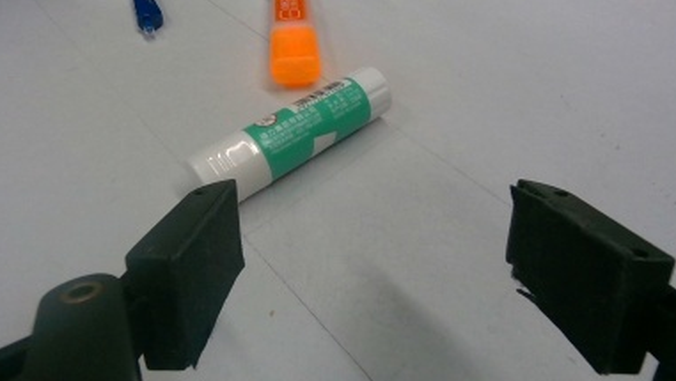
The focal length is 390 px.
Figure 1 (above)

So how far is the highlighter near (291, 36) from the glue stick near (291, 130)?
8.0 centimetres

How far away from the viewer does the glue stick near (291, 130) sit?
16.0 centimetres

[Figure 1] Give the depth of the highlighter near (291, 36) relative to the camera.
21.1 centimetres

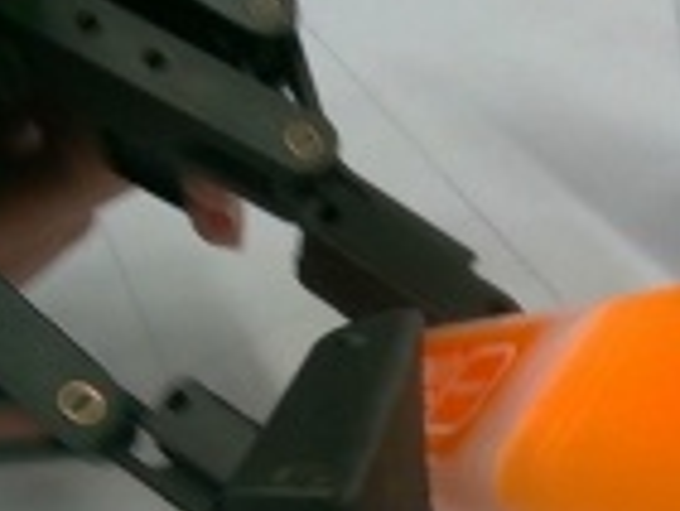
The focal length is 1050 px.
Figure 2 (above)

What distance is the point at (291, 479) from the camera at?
7.2 centimetres

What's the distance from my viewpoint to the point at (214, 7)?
16.2 centimetres

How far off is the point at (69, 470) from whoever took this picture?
26.8 centimetres

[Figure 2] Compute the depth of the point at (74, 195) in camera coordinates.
20.1 centimetres

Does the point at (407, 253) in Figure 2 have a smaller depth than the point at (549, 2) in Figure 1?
yes

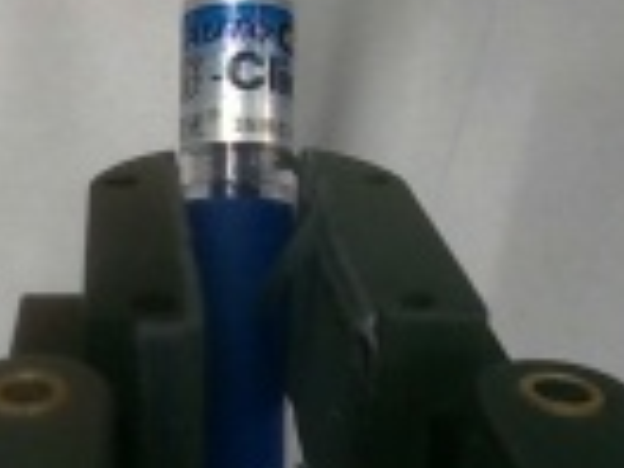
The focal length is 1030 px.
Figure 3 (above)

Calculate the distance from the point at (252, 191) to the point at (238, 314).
1.2 centimetres

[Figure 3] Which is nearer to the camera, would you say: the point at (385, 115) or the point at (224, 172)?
the point at (224, 172)

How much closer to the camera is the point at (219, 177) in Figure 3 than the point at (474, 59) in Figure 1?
13.4 centimetres

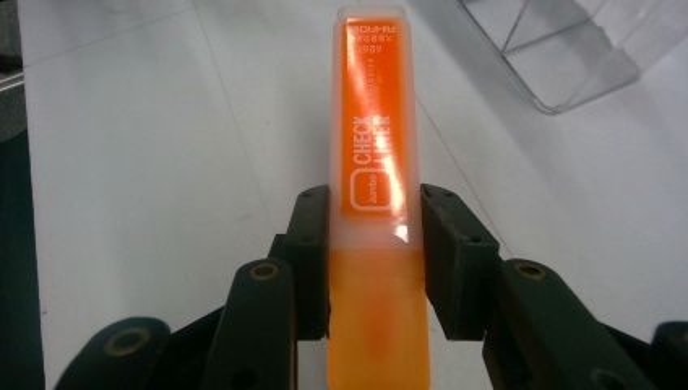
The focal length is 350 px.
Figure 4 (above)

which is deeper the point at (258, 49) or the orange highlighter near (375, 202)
the point at (258, 49)

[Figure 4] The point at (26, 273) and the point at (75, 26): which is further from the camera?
the point at (75, 26)

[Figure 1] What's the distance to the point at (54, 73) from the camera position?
21.9 centimetres

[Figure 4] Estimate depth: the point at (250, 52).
19.9 centimetres

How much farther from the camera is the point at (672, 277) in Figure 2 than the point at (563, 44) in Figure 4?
5.9 centimetres

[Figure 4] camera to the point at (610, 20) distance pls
19.0 centimetres

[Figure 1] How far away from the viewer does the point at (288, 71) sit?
20.0 centimetres

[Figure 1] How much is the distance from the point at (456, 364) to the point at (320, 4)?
24.2 centimetres

